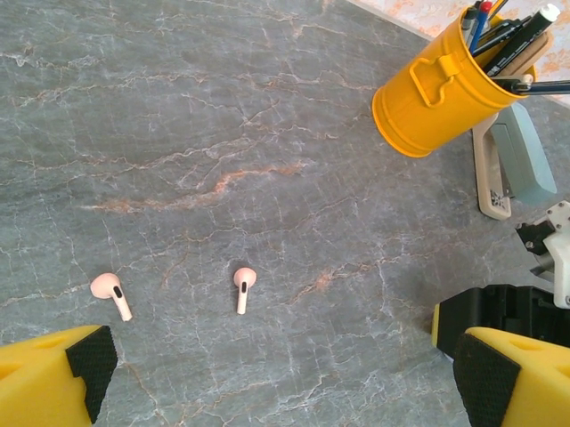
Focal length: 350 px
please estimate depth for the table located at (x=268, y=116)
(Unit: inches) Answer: Roughly 12.5 inches from the viewpoint.
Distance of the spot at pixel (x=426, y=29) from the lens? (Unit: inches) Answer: Depth: 19.4 inches.
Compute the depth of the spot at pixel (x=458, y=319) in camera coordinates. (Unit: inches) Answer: Around 10.7 inches.
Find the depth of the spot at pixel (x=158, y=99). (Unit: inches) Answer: I'd say 10.9 inches.
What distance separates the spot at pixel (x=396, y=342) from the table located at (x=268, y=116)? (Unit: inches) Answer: I'd say 9.0 inches.
